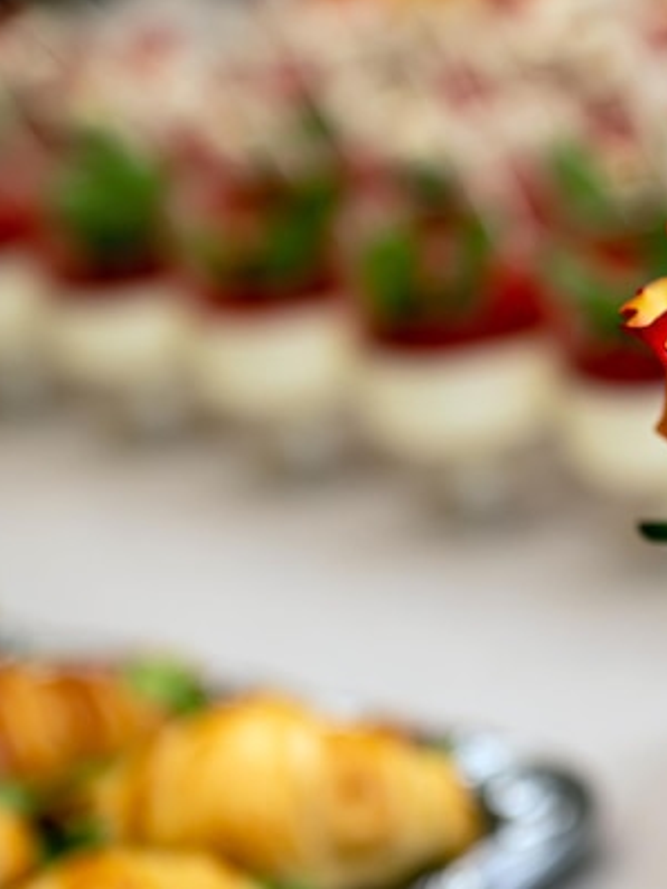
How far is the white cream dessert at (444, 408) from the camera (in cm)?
81.7
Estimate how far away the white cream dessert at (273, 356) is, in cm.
89.6
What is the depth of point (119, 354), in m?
1.812
